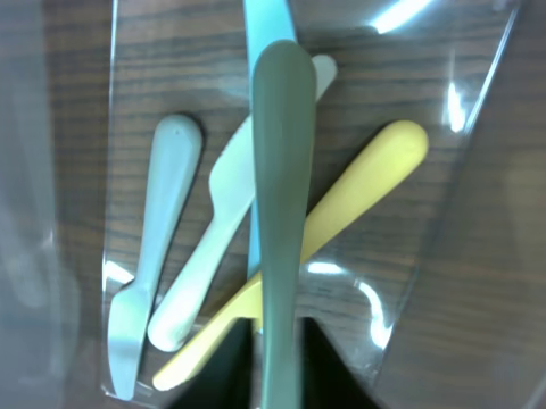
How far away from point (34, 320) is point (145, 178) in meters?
0.128

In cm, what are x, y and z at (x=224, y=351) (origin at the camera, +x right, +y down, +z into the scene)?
(-1.0, 2.9, 7.3)

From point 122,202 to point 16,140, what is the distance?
62 mm

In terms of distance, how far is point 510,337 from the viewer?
187 millimetres

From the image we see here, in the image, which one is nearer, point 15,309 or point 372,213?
point 372,213

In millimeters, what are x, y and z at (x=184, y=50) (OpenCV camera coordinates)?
(-38, -67, 159)

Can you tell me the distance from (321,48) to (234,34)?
3.7 cm

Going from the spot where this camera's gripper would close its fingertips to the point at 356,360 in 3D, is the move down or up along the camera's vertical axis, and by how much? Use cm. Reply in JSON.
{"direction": "down", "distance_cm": 5.2}

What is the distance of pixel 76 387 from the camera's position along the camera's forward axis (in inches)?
9.53

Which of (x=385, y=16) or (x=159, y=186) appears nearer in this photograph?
(x=385, y=16)

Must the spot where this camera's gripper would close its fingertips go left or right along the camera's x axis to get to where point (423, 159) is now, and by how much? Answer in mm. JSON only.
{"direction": "right", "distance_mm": 67}

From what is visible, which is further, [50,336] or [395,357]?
[50,336]

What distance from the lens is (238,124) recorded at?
16.7cm

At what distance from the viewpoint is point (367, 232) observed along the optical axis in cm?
17.7

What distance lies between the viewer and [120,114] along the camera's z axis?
0.172m

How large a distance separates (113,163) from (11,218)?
0.243ft

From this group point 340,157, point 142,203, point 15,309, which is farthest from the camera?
point 15,309

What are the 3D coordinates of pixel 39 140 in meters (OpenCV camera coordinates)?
(-0.118, -0.032, 0.183)

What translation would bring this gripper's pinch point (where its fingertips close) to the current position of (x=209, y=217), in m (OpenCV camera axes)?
(-0.031, -0.028, 0.090)

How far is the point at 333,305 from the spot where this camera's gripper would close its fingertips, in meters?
0.106

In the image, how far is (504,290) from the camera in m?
0.179

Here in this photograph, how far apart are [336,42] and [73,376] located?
0.832 ft

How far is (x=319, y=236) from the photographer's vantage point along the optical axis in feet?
0.552

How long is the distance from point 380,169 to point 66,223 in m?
0.164

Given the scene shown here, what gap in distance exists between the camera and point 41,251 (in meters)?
0.207

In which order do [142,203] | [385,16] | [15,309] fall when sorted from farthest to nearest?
[15,309] > [142,203] > [385,16]

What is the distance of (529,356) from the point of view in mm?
190
